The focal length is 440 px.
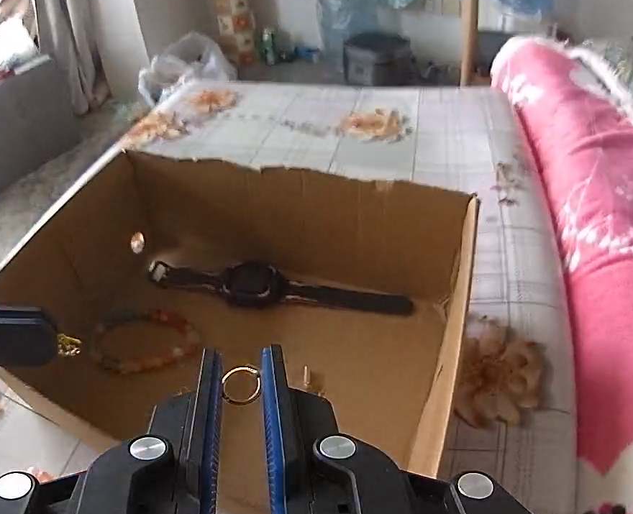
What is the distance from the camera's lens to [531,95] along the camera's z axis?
1.948 feet

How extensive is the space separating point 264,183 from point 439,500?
28.7 cm

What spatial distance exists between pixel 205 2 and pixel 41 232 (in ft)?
6.706

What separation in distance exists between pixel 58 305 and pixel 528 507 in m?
0.371

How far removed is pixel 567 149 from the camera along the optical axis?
0.470 m

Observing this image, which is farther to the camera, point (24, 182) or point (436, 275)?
point (24, 182)

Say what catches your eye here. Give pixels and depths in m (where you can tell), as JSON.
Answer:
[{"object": "beaded bracelet", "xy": [147, 338]}, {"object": "small gold ring", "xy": [239, 384]}, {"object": "black watch", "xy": [272, 287], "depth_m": 0.359}, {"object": "open cardboard box", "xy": [448, 330]}]

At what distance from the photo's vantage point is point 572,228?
1.304 feet

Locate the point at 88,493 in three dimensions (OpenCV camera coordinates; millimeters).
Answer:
(-37, 40, 59)

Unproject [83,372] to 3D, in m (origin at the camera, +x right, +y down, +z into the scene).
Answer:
(-0.188, 0.095, 0.316)

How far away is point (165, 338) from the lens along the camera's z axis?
340 millimetres

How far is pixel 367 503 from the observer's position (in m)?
0.066

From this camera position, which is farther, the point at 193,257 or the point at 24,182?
the point at 24,182

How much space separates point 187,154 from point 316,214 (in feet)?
0.970

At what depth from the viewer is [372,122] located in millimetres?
596

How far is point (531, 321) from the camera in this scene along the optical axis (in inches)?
12.60

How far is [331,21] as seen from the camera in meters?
1.743
